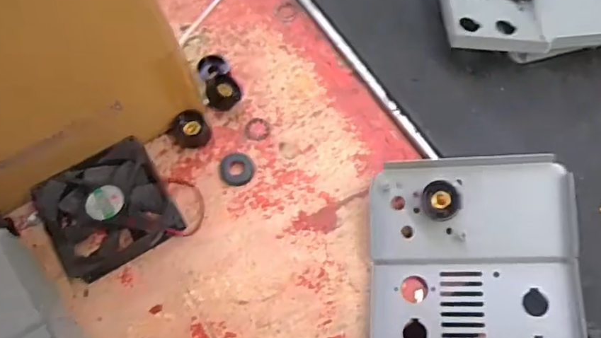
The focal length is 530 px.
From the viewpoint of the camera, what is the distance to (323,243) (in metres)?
0.447

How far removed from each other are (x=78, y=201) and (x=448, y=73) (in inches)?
13.73

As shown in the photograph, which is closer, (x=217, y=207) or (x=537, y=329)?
(x=537, y=329)

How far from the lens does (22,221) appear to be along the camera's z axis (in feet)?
1.595

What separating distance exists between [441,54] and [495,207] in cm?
16.8

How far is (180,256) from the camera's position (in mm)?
455

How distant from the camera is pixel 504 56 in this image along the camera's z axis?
19.29 inches

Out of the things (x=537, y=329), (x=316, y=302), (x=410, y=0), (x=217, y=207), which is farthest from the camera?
(x=410, y=0)

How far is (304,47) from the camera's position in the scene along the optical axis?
1.743 feet

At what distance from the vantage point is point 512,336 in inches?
14.96

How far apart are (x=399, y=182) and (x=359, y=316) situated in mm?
115

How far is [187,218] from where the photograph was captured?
0.466 metres

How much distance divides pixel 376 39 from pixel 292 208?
0.615 ft

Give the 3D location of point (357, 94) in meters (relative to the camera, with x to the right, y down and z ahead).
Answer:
(0.055, -0.071, 0.500)

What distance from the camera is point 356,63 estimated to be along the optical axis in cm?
50.3

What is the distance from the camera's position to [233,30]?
547 millimetres

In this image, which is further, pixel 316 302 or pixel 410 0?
pixel 410 0

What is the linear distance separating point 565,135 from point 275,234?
26.7 cm

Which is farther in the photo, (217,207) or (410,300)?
(217,207)

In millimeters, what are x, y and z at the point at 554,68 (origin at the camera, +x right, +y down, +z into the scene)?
(239, -95, 475)

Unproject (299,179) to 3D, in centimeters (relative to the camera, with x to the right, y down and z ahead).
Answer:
(0.0, 1.0, 47.2)

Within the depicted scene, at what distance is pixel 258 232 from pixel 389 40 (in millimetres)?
224

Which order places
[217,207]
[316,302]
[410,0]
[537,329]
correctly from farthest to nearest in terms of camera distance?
[410,0] > [217,207] > [316,302] > [537,329]
